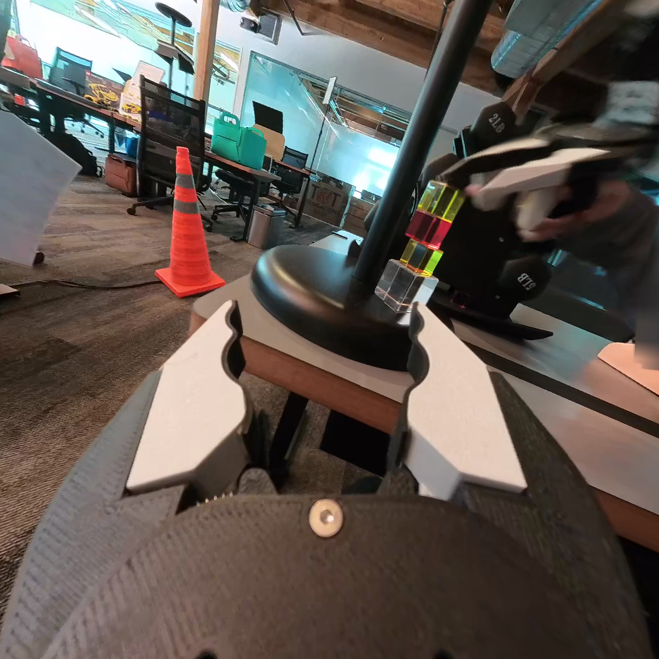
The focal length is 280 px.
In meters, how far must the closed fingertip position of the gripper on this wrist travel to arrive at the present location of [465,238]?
0.438

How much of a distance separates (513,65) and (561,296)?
2867 millimetres

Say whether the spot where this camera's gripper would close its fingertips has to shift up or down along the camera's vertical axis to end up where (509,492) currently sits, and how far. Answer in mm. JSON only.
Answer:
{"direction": "down", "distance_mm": 49}

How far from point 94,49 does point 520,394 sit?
764.9cm

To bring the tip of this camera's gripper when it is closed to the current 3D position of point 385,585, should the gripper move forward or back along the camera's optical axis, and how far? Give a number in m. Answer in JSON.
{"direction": "back", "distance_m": 0.110}

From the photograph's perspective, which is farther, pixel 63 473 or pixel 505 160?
pixel 63 473

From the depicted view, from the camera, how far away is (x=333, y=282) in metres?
0.279

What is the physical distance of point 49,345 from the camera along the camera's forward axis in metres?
0.976

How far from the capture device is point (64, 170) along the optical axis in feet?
3.432

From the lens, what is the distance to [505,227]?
0.467 meters

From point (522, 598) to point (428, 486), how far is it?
2.9 centimetres

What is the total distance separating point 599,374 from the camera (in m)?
0.464

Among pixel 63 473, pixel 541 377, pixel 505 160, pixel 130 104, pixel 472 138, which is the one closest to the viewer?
pixel 505 160

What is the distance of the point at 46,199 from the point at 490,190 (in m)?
1.480

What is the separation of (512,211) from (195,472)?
0.550m

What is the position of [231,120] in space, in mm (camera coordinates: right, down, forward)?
(-825, -1764, 2335)

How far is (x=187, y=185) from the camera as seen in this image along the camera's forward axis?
1360mm

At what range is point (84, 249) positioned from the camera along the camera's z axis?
163.9 cm

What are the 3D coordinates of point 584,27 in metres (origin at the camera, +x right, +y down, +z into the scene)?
(2.436, -2.890, 2.647)

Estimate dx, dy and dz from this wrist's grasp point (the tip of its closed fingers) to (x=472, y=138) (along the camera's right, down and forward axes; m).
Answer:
(0.220, -0.279, 0.275)

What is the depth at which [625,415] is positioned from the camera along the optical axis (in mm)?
341

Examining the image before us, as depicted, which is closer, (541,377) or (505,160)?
(505,160)

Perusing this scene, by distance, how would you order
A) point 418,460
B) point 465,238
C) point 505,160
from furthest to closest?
point 465,238 > point 505,160 > point 418,460

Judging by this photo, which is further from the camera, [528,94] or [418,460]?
[528,94]

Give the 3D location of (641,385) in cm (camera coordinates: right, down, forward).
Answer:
(56.3, 10.2, 50.0)

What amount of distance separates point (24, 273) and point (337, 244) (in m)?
1.545

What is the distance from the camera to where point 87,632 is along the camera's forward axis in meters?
0.038
